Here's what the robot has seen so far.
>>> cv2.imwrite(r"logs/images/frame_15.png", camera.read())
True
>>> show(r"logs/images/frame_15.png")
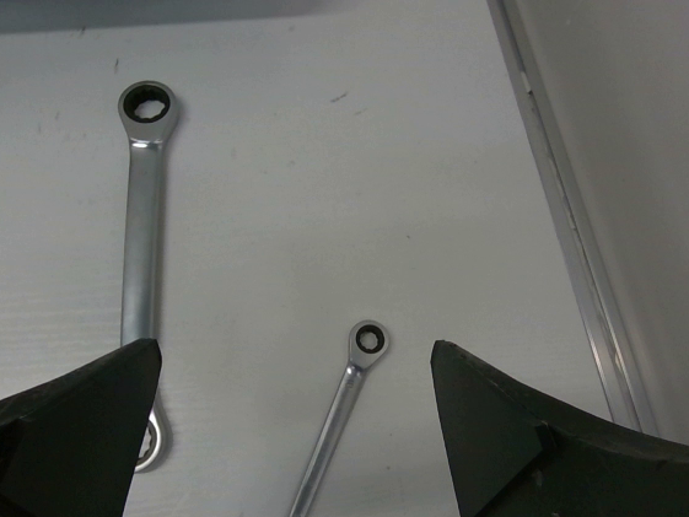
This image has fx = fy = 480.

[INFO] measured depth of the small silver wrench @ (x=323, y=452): 10 inches
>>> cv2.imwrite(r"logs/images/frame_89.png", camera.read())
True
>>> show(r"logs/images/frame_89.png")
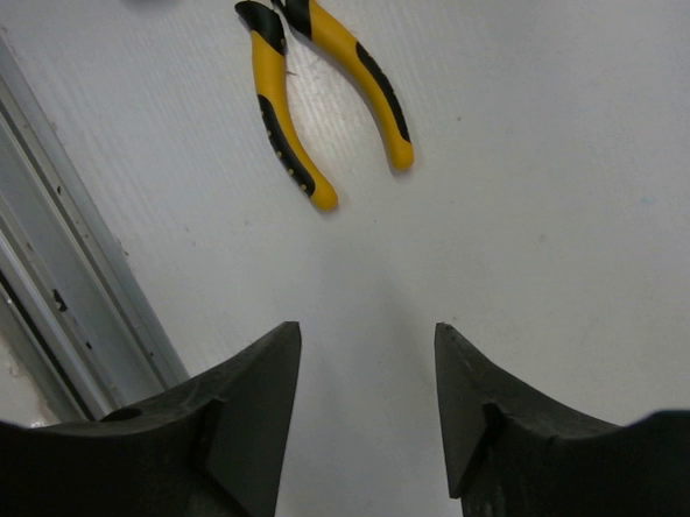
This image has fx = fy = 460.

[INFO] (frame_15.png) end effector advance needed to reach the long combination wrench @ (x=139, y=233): 5 inches
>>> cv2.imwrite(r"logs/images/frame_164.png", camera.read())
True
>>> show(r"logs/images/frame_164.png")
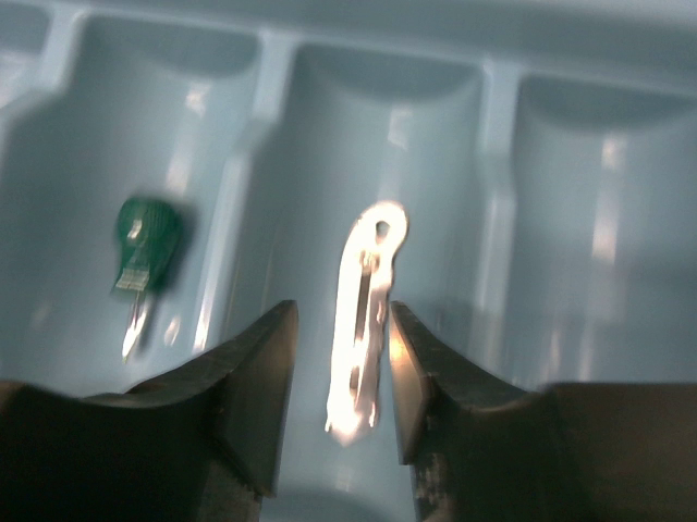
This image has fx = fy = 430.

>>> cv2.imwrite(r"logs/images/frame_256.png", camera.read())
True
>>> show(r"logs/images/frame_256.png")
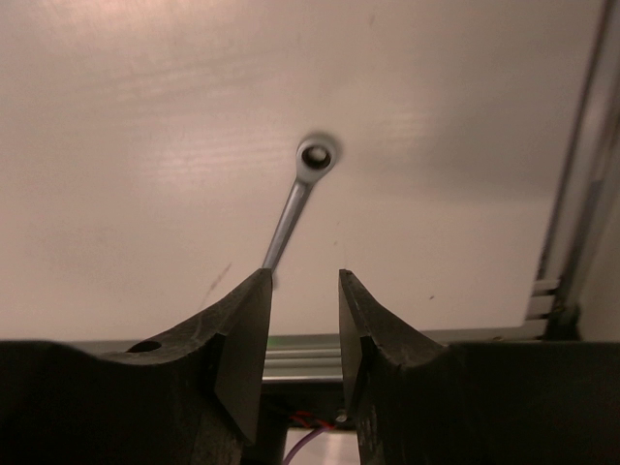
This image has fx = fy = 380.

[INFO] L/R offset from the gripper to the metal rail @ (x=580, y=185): 6 inches right
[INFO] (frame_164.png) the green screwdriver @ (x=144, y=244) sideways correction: 5 inches left
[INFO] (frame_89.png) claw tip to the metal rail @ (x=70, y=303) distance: 6 inches
